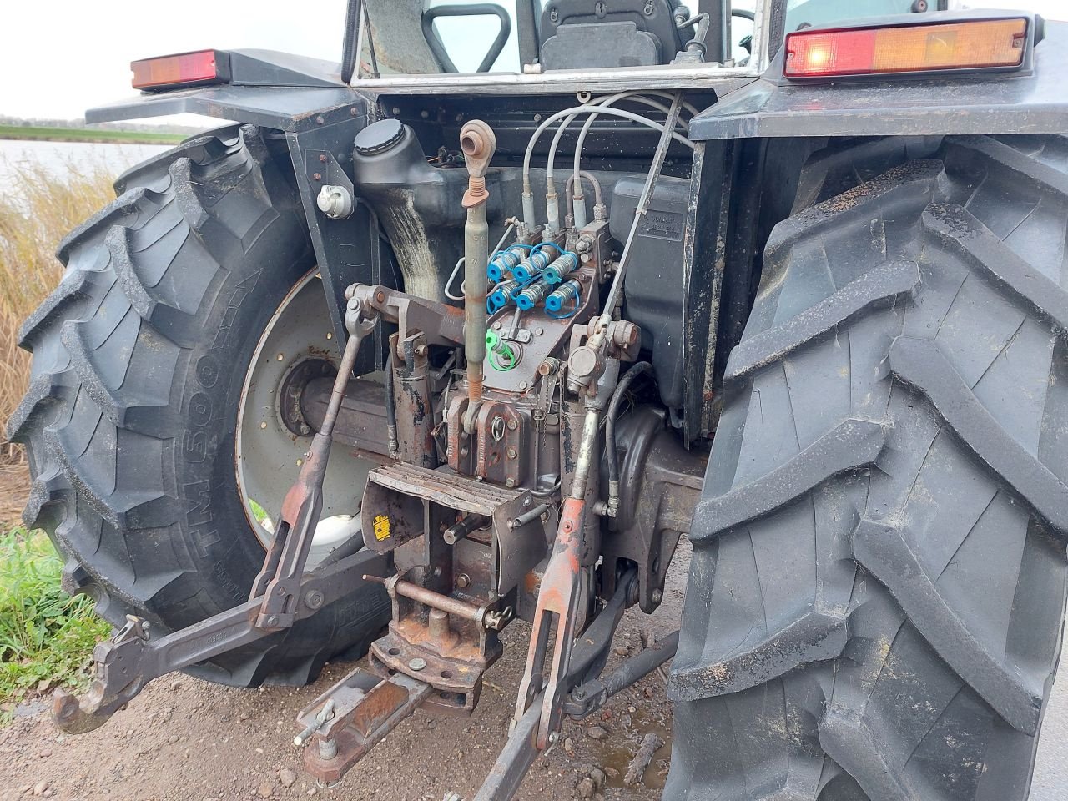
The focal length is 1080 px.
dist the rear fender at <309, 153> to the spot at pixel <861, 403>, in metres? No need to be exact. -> Just about 1.2 m.
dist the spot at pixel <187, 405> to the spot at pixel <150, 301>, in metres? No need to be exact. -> Just about 0.2 m.
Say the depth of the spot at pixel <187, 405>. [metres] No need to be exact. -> 2.2 m, roughly.
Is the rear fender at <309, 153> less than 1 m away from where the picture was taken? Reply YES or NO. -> NO
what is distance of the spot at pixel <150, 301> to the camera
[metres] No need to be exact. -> Roughly 2.1 m from the viewpoint.
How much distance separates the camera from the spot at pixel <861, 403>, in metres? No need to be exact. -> I'd estimate 1.5 m.
